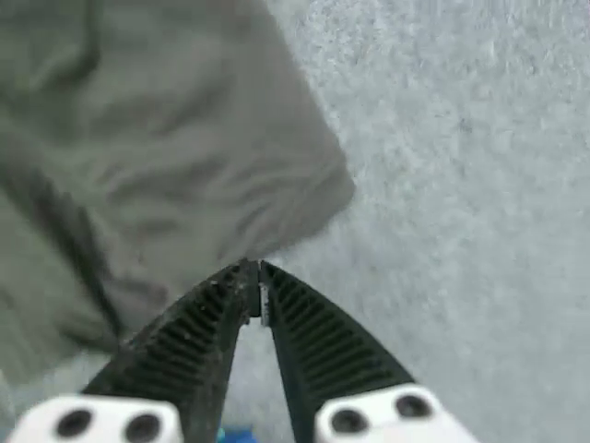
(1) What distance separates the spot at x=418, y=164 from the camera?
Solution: 29.2 centimeters
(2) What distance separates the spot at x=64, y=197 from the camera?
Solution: 21.8 centimeters
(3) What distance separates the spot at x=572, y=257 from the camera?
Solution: 37.6 centimeters
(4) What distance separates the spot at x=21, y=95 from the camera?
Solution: 20.4 centimeters
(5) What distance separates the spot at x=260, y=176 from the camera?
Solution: 25.3 centimeters
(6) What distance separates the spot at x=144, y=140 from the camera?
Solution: 22.6 centimeters
